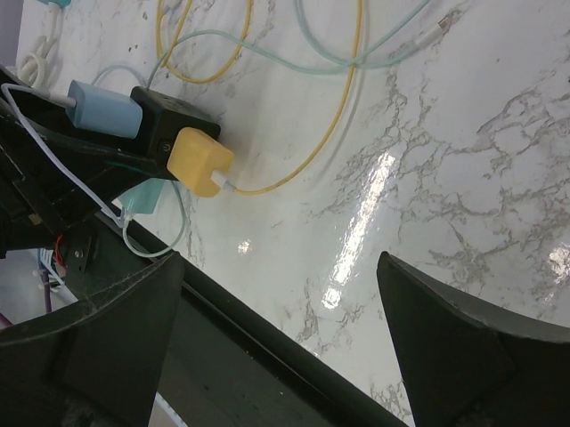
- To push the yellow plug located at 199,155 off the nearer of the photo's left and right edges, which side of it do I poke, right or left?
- right
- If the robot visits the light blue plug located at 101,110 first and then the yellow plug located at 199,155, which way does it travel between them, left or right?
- right
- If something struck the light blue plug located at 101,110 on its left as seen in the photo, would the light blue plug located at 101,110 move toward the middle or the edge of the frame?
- the middle
